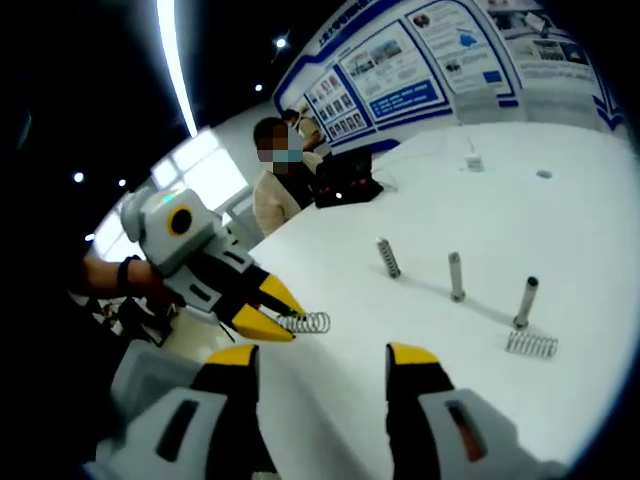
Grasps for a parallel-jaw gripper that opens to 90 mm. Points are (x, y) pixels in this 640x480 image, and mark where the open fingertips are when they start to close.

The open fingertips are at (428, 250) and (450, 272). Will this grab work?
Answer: No

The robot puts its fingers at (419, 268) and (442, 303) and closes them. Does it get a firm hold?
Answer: No

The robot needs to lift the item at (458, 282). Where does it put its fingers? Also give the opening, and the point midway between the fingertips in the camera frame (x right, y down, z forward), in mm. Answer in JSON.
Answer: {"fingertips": [[444, 266], [471, 292]], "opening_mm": 48, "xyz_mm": [130, 30, 173]}

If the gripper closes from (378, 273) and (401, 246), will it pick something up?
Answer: Yes

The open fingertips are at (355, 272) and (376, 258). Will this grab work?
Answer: No

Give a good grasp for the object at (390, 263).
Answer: [[377, 267], [398, 250]]

